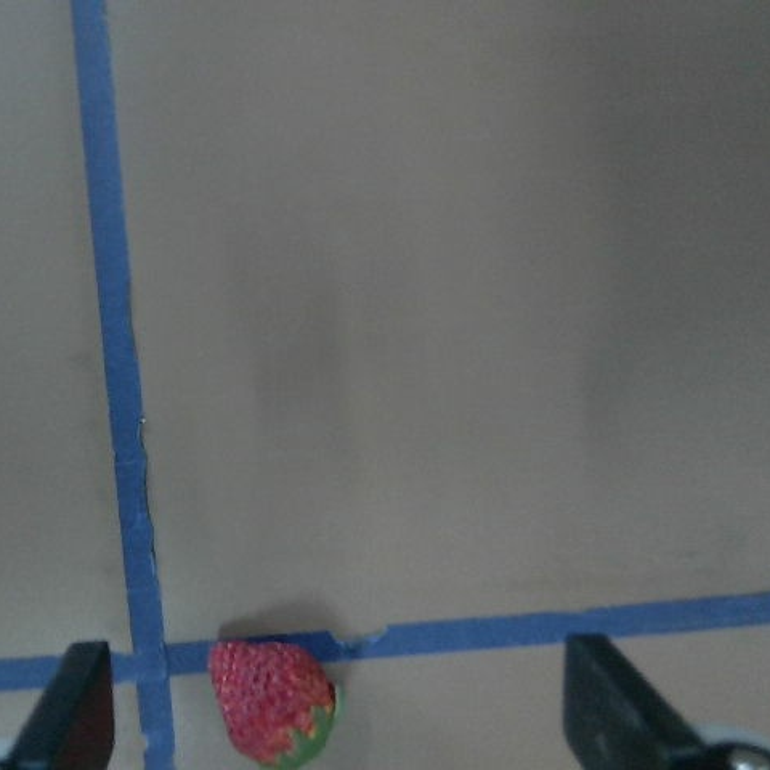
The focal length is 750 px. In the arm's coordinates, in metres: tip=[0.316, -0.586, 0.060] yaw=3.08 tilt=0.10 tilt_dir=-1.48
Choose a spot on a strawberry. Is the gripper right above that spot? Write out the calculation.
Strawberry: pixel (276, 697)
Where the gripper would land: (323, 583)
Error right in the picture ≈ -0.014 m
Error up in the picture ≈ -0.024 m
Picture right, in the arm's axes = (cos(yaw), sin(yaw)) = (cos(3.08), sin(3.08)) = (-0.998, 0.062)
Picture up, in the arm's axes = (-sin(yaw), cos(yaw)) = (-0.062, -0.998)
Move = error right * picture right + error up * picture up = -0.014 * (-0.998, 0.062) + (-0.024) * (-0.062, -0.998) = (0.015, 0.023) m
Goal = tip + move = (0.316, -0.586) + (0.015, 0.023) = (0.331, -0.563) m
Length of the move = sqrt(0.015^2 + 0.023^2) = 0.027 m
Lined up (within 0.02 m)? 0.027 >= 0.02, so no
